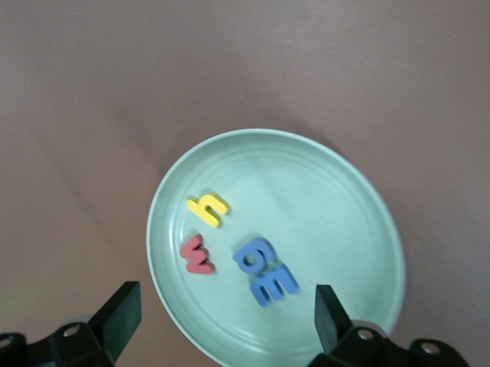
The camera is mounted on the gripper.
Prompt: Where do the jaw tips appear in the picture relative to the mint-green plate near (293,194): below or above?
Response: below

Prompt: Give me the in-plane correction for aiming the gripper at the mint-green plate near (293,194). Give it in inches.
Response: 2 to the right; 2 up

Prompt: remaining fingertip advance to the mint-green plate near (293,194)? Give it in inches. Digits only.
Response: 3

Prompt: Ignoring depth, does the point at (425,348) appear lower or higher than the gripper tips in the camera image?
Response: lower

